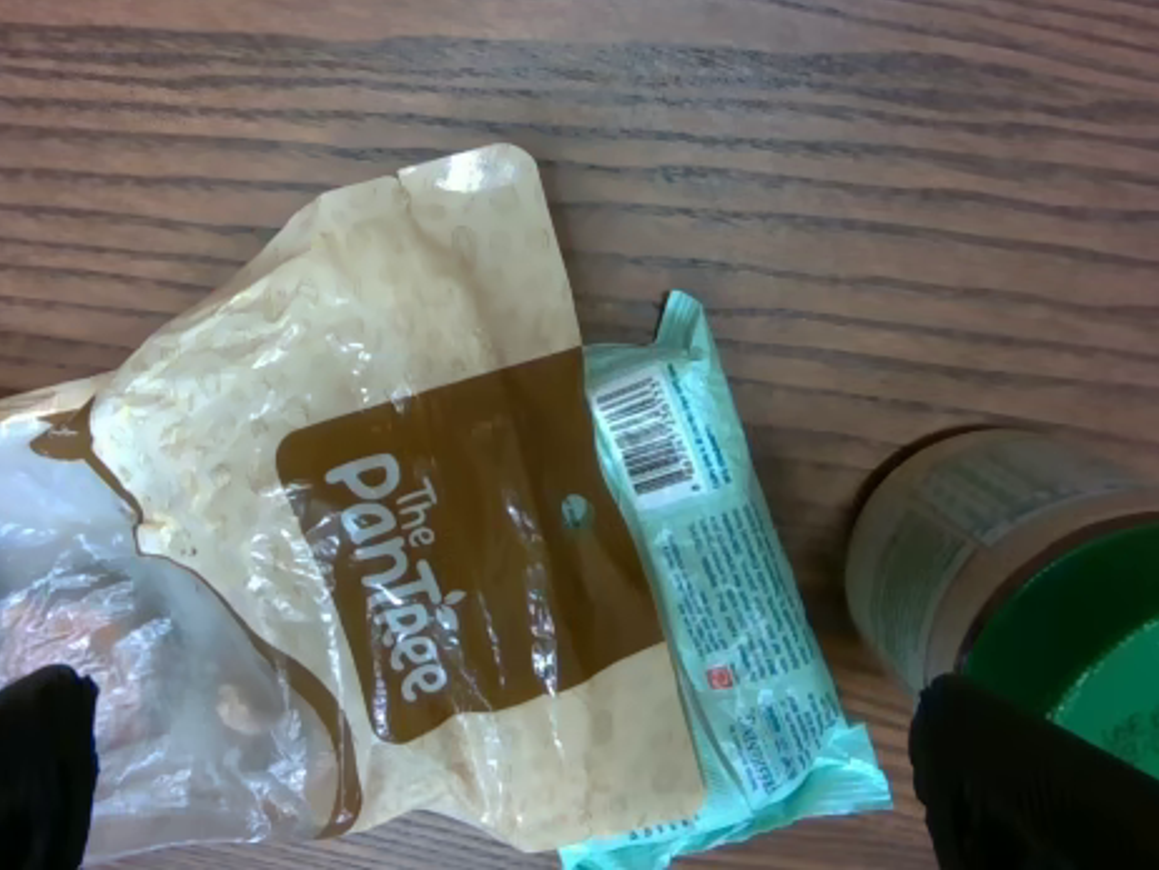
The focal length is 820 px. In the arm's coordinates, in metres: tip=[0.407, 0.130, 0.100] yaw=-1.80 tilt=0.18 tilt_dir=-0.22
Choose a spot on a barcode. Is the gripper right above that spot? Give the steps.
Barcode: pixel (656, 432)
Spot straight below the gripper: (527, 505)
Error right in the image ≈ 0.027 m
Error up in the image ≈ 0.011 m
Image right, in the arm's axes = (cos(yaw), sin(yaw)) = (cos(-1.80), sin(-1.80)) = (-0.227, -0.974)
Image up, in the arm's axes = (-sin(yaw), cos(yaw)) = (0.974, -0.227)
Move = error right × image right + error up × image up = 0.027 × (-0.227, -0.974) + 0.011 × (0.974, -0.227) = (0.005, -0.029) m
Goal = tip + move = (0.407, 0.130) + (0.005, -0.029) = (0.412, 0.101) m
Length of the move = √(0.005² + (-0.029)²) = 0.029 m
Lined up (within 0.02 m)? 0.029 ≥ 0.02, so no
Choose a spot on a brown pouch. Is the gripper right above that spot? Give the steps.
Brown pouch: pixel (407, 545)
Spot straight below the gripper: (527, 505)
Error right in the image ≈ -0.023 m
Error up in the image ≈ -0.006 m
Image right, in the arm's axes = (cos(yaw), sin(yaw)) = (cos(-1.80), sin(-1.80)) = (-0.227, -0.974)
Image up, in the arm's axes = (-sin(yaw), cos(yaw)) = (0.974, -0.227)
Move = error right × image right + error up × image up = -0.023 × (-0.227, -0.974) + (-0.006) × (0.974, -0.227) = (-0.001, 0.024) m
Goal = tip + move = (0.407, 0.130) + (-0.001, 0.024) = (0.406, 0.154) m
Length of the move = √((-0.001)² + 0.024²) = 0.024 m
Lined up (within 0.02 m)? 0.024 ≥ 0.02, so no
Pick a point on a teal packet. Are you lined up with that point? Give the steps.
Teal packet: pixel (736, 623)
Spot straight below the gripper: (527, 505)
Error right in the image ≈ 0.046 m
Error up in the image ≈ -0.031 m
Image right, in the arm's axes = (cos(yaw), sin(yaw)) = (cos(-1.80), sin(-1.80)) = (-0.227, -0.974)
Image up, in the arm's axes = (-sin(yaw), cos(yaw)) = (0.974, -0.227)
Move = error right × image right + error up × image up = 0.046 × (-0.227, -0.974) + (-0.031) × (0.974, -0.227) = (-0.041, -0.038) m
Goal = tip + move = (0.407, 0.130) + (-0.041, -0.038) = (0.366, 0.092) m
Length of the move = √((-0.041)² + (-0.038)²) = 0.056 m
Lined up (within 0.02 m)? 0.056 ≥ 0.02, so no
